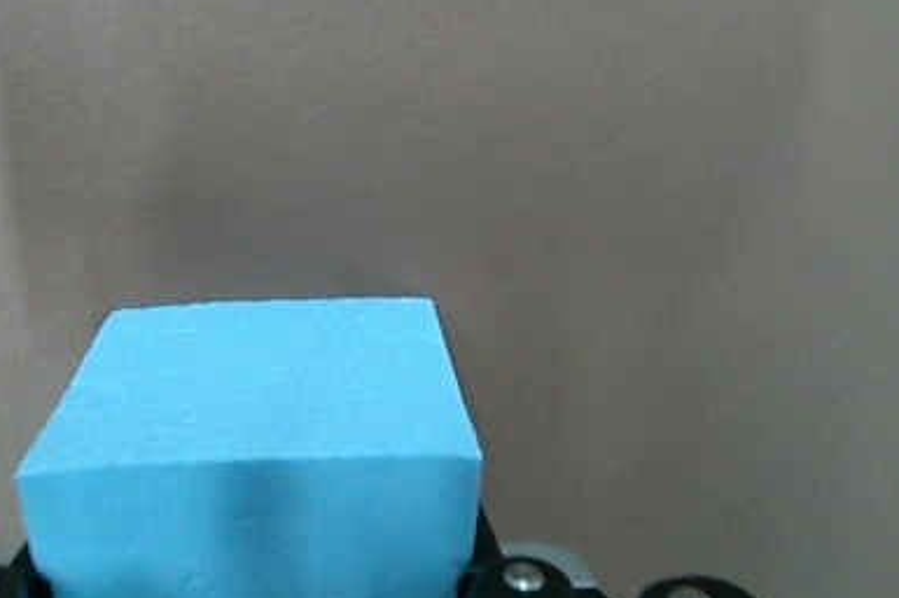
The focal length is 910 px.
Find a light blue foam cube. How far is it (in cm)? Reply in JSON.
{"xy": [251, 475], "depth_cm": 11.3}
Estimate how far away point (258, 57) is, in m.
0.163
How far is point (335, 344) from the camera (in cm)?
14.7
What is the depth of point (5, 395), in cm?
17.4
